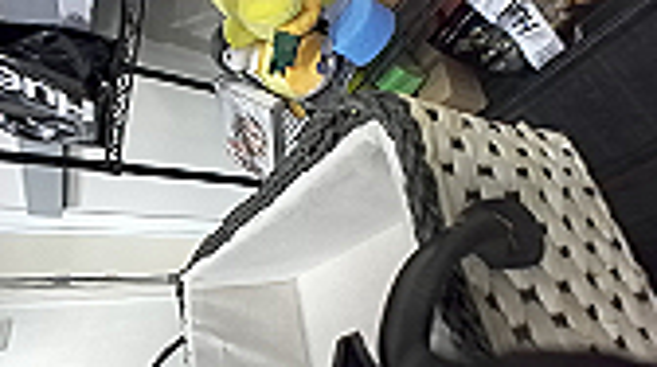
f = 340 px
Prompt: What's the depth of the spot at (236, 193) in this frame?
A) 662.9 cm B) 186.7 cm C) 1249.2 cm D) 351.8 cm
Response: B

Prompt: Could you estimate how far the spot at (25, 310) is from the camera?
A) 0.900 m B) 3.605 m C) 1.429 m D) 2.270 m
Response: D

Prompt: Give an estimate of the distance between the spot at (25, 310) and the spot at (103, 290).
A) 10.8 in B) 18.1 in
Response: B

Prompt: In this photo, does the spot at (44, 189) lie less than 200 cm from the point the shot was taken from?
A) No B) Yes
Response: B

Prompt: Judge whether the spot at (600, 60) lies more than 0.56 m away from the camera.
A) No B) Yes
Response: B

